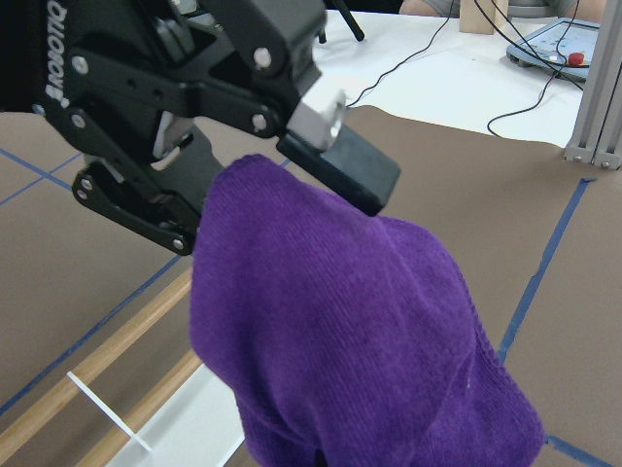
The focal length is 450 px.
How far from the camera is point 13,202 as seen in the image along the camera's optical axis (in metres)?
0.775

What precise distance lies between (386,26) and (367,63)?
0.799 feet

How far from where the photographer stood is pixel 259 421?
0.145 meters

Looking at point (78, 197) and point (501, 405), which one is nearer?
point (501, 405)

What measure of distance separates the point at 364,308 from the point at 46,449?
44.8 centimetres

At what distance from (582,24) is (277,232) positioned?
123.1 cm

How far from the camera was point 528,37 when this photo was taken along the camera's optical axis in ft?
3.471

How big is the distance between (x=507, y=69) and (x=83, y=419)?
1052 millimetres

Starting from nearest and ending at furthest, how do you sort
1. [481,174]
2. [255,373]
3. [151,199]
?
[255,373]
[151,199]
[481,174]

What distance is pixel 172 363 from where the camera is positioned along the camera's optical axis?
0.483 m

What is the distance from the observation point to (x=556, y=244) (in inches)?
20.00

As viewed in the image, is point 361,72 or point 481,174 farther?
point 361,72

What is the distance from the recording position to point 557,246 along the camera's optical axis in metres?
0.506

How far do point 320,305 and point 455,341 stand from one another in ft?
0.150

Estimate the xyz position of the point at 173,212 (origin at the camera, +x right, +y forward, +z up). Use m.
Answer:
(-0.064, 0.209, 0.009)

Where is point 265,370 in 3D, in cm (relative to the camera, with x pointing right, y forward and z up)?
(-1.4, 13.8, -4.2)

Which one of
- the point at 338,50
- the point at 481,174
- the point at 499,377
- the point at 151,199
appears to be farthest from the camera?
the point at 338,50

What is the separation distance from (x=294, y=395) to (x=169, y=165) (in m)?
0.118

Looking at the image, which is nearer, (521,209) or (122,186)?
(122,186)

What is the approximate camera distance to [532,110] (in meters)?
0.893

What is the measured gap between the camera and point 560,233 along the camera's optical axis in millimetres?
519

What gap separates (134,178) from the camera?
193 mm

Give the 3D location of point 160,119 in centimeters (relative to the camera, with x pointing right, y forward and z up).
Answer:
(-5.8, 17.3, 4.3)
